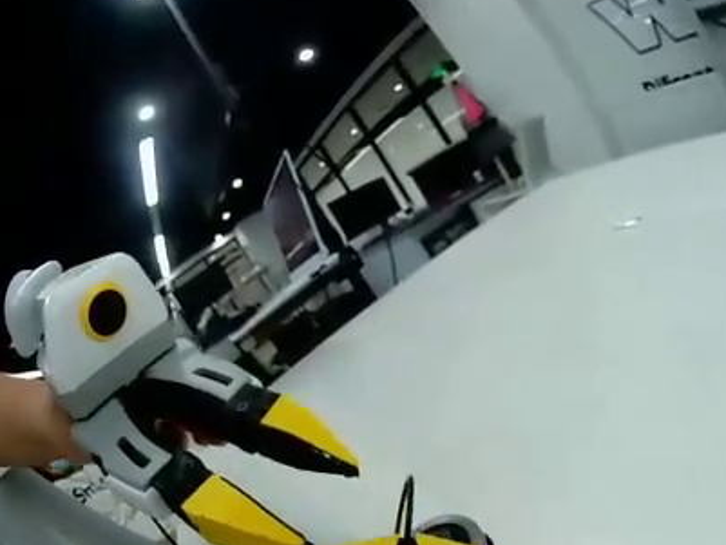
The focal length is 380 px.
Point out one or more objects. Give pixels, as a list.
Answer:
- ring (406,507)

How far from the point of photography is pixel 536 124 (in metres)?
1.87

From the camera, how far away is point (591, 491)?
121mm

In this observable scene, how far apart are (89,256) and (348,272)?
3888mm

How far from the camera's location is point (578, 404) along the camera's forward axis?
0.18 meters

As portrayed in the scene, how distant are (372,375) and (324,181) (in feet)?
15.24

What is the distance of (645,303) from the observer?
22.2 centimetres

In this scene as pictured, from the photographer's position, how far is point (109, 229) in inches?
129.82

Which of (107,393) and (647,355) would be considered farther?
(647,355)

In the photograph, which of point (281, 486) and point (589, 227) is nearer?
point (281, 486)

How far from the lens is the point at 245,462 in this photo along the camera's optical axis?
1.201 ft

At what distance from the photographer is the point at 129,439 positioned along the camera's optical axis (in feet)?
0.44

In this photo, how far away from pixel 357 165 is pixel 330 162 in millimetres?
374

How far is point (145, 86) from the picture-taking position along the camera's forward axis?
80.59 inches

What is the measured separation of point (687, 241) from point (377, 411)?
33.0 centimetres

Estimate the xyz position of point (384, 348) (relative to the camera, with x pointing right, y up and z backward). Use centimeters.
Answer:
(2.6, -9.1, -45.1)

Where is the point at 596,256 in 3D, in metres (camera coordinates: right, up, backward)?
(0.241, 0.026, -0.348)

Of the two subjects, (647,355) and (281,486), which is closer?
(647,355)
